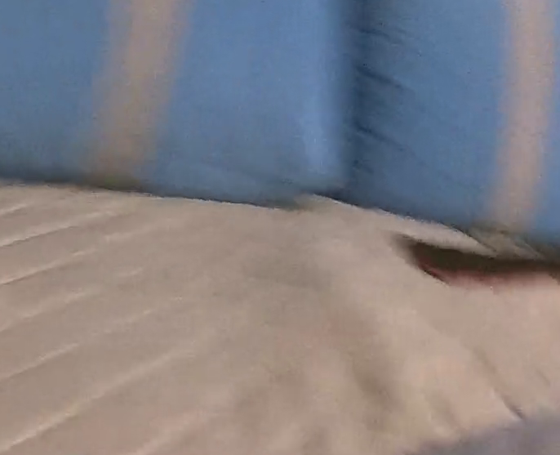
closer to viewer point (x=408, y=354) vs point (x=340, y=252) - Point (x=408, y=354)
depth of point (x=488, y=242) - 58 centimeters
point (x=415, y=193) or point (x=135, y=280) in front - Point (x=135, y=280)
